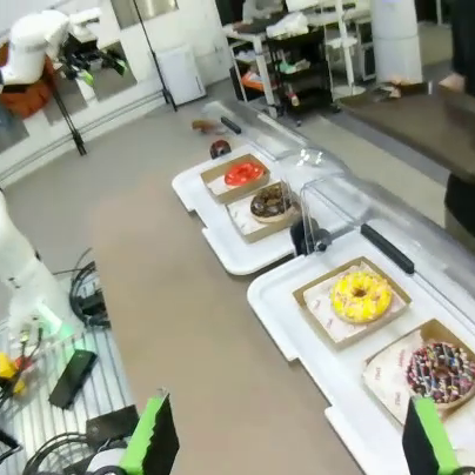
### How far should the jaws open to grab the donut located at (x=361, y=294)?
~9.5 cm

### How far is the box located at (x=361, y=329) from where the picture was taken?
~63.4 cm

### Give me the range from the camera to the donut located at (x=361, y=294).
~67.2 cm

